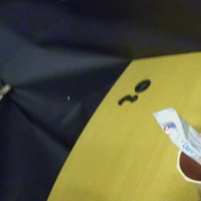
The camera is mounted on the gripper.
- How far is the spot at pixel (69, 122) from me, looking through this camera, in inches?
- about 38.6 in
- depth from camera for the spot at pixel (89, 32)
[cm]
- about 63.1 cm
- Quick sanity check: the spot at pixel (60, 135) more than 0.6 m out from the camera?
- yes
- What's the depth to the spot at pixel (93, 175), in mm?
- about 530 mm
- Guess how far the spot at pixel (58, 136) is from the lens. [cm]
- about 101.3 cm
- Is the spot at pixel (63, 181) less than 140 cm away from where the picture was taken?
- yes
